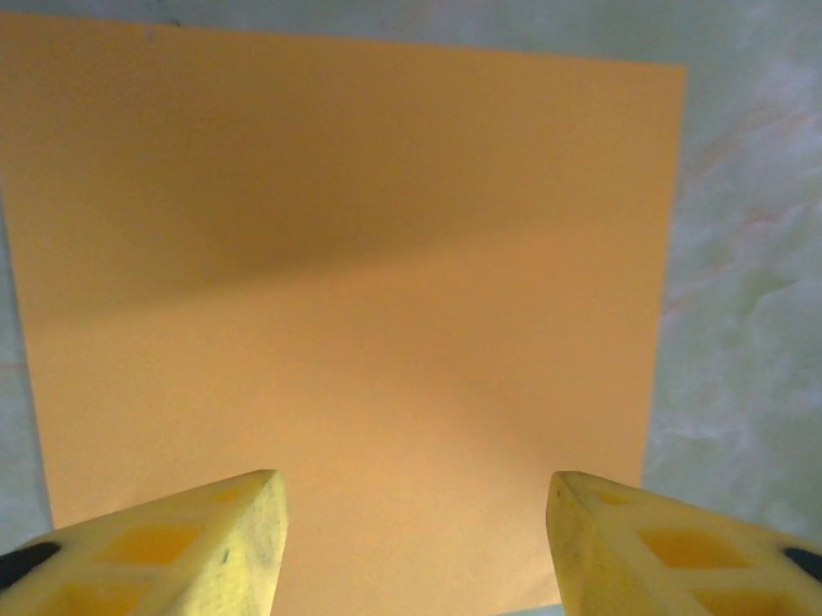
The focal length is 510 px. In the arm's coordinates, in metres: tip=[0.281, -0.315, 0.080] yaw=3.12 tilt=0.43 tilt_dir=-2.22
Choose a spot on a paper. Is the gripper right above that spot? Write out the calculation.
Paper: at (355, 266)
Spot straight below the gripper: (364, 368)
Offset right in the image ≈ -0.003 m
Offset up in the image ≈ 0.032 m
Image right, in the arm's axes = (cos(yaw), sin(yaw)) = (cos(3.12), sin(3.12)) = (-1.000, 0.022)
Image up, in the arm's axes = (-sin(yaw), cos(yaw)) = (-0.022, -1.000)
Move = offset right × image right + offset up × image up = -0.003 × (-1.000, 0.022) + 0.032 × (-0.022, -1.000) = (0.002, -0.032) m
Goal = tip + move = (0.281, -0.315) + (0.002, -0.032) = (0.283, -0.347) m
Distance to move = √(0.002² + (-0.032)²) = 0.032 m
Lined up (within 0.02 m)? 0.032 ≥ 0.02, so no
